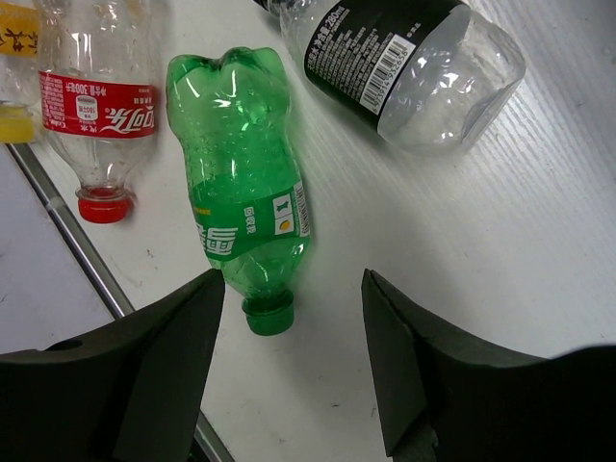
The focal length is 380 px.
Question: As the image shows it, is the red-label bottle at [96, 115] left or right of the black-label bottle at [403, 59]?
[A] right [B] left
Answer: B

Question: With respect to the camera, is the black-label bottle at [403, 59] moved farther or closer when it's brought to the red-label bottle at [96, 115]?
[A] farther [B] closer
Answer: A

